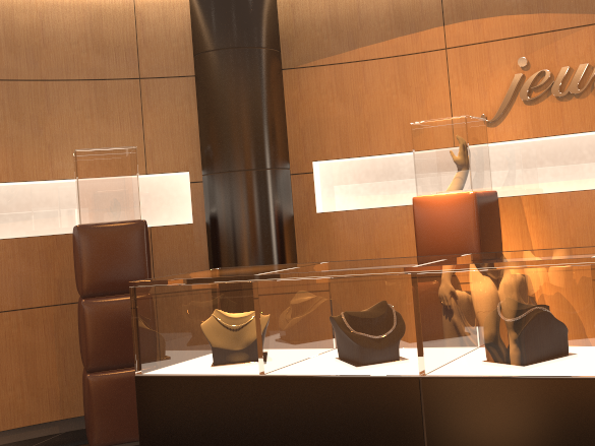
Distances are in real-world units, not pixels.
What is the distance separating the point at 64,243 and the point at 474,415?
4.55 m

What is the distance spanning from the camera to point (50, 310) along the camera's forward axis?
6823 millimetres

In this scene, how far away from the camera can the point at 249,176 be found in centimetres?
610

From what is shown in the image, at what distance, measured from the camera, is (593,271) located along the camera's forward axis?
9.06 feet

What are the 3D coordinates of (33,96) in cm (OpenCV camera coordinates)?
(-194, -94, 680)

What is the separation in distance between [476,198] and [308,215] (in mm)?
1696

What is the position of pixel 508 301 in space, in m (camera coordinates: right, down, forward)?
(0.69, 0.26, 2.91)

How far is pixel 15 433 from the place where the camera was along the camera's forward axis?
6746 millimetres

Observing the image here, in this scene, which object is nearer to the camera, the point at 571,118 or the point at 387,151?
the point at 571,118

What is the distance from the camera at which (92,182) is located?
20.2 ft

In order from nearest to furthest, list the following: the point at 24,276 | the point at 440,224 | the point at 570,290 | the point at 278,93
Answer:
the point at 570,290 < the point at 440,224 < the point at 278,93 < the point at 24,276

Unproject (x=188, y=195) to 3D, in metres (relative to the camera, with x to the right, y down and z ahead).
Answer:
(-0.84, -0.22, 7.11)

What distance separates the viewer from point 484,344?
2.96m

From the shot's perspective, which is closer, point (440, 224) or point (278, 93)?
point (440, 224)

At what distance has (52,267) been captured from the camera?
6833 millimetres

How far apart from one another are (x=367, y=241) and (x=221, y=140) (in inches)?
59.7

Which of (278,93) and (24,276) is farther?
(24,276)

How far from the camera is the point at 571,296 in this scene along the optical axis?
9.19 ft

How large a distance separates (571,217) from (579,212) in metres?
0.07

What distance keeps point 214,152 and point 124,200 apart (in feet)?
2.24

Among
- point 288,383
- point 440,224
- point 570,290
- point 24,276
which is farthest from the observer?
point 24,276

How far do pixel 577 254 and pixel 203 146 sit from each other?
371 cm

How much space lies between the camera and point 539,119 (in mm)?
6303
